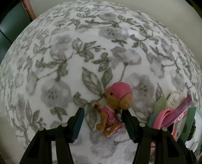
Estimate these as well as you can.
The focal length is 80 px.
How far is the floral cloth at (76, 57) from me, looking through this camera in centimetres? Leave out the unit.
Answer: 15.7
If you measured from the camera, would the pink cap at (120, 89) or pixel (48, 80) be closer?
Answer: pink cap at (120, 89)
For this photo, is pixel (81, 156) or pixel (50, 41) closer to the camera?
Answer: pixel (81, 156)
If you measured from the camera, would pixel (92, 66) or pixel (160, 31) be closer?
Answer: pixel (92, 66)
